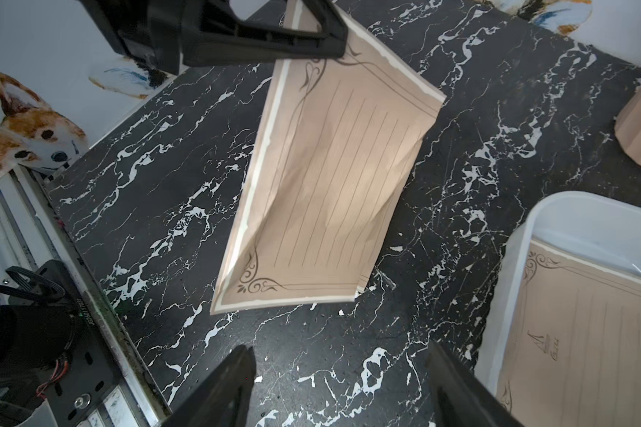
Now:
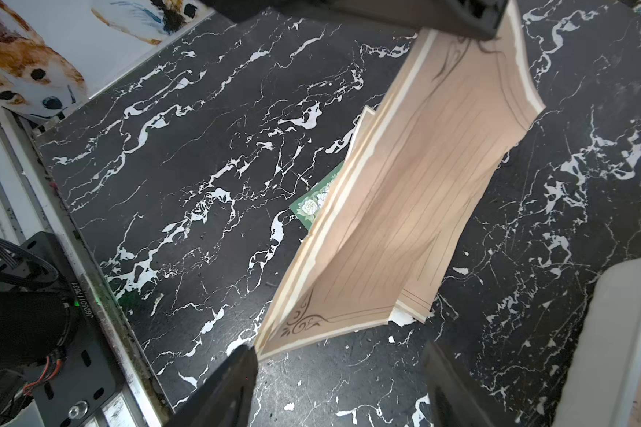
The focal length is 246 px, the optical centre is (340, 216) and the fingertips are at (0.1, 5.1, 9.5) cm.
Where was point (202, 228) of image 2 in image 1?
[182, 241]
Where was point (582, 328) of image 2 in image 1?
[497, 282]
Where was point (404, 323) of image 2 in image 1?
[351, 298]
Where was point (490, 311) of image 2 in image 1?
[422, 279]
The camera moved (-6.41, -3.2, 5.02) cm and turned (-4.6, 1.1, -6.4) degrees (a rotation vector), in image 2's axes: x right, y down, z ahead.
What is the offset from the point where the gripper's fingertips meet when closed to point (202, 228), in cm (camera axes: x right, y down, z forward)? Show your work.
Same point in image 1: (182, 241)
Lens distortion: small
Without the rotation = (182, 241) rotated by (4.6, -1.1, 6.4) degrees = (175, 203)
Disparity in x = 175 - 202 = -27 px
Pixels from centre = 175 - 340 = -165 px
Depth = (focal length * move right - pixels from centre * move ahead) / disparity = (246 * (-6.41) - (-165) * 5.02) / (-27) = (-1576.86 - (-828.3)) / (-27) = -748.56 / (-27) = 27.7 cm
Right of the camera = (x - centre x) * depth / focal length = (202 - 340) * 27.7 / 246 = -15.5 cm
Down from the camera = (y - centre y) * depth / focal length = (228 - 216) * 27.7 / 246 = 1.4 cm
Offset = (right, down, depth) - fingertips = (-15.5, 1.4, 27.7) - (0.1, 5.1, 9.5) = (-15.6, -3.7, 18.2) cm
Would the fingertips close on that exact spot? no
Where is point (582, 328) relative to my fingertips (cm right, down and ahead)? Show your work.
Same point in image 1: (497, 282)
Lens distortion: small
Without the rotation = (497, 282) rotated by (4.6, -1.1, 6.4) degrees = (480, 277)
Disparity in x = 480 - 582 = -102 px
Pixels from centre = 480 - 340 = 140 px
Depth = (focal length * move right - pixels from centre * move ahead) / disparity = (246 * (-6.41) - 140 * 5.02) / (-102) = (-1576.86 - 702.8) / (-102) = -2279.66 / (-102) = 22.3 cm
Right of the camera ≈ 22.0 cm
Down from the camera ≈ 9.5 cm
Offset = (right, down, depth) - fingertips = (22.0, 9.5, 22.3) - (0.1, 5.1, 9.5) = (21.9, 4.4, 12.8) cm
Would the fingertips close on that exact spot? no
